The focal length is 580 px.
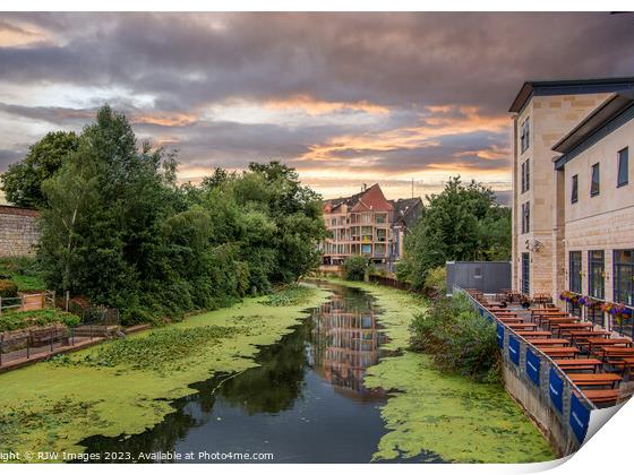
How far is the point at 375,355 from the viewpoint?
20.4 metres

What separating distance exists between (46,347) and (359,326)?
1470 centimetres

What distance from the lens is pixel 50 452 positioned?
1022 cm

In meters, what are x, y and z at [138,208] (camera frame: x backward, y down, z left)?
(-26.11, -1.31, 8.08)

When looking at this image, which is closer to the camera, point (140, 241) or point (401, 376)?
point (401, 376)

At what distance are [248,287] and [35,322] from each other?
24.9 m

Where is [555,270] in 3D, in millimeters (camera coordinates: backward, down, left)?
(-22247, 1270, -9049)

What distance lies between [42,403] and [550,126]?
22.1 meters

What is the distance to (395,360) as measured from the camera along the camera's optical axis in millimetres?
19389

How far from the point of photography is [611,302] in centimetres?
1551

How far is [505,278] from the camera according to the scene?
32547 millimetres

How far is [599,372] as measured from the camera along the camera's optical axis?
40.1 feet

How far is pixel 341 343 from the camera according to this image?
76.7 ft

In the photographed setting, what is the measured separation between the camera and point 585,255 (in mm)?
17916

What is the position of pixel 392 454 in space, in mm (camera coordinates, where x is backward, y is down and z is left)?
(-10602, 3950, -1370)

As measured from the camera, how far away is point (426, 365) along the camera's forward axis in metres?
18.1

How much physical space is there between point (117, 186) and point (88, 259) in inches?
140

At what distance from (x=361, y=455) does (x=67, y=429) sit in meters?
5.81

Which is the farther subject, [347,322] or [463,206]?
[463,206]

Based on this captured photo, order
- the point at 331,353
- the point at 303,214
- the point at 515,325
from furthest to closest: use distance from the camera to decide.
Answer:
the point at 303,214, the point at 331,353, the point at 515,325

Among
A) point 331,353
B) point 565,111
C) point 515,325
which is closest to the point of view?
point 515,325

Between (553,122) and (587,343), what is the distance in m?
14.0

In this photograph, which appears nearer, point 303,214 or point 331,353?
point 331,353
